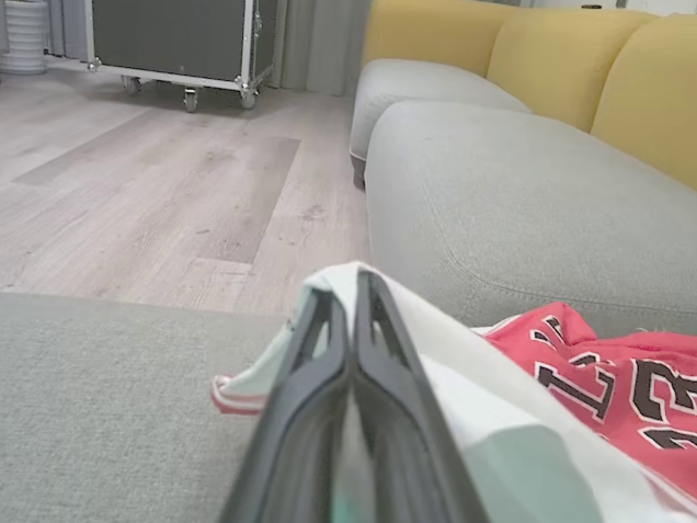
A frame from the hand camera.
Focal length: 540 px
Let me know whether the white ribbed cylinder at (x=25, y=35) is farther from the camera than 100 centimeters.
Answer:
yes
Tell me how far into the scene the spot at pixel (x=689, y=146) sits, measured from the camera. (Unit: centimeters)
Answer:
107.4 centimeters
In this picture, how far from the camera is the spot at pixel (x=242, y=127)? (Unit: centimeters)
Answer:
229.5 centimeters
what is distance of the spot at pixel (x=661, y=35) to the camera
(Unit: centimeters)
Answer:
125.5 centimeters
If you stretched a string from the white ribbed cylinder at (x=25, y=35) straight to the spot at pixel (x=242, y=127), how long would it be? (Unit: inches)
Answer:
50.9 inches
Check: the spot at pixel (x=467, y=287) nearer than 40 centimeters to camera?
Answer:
no
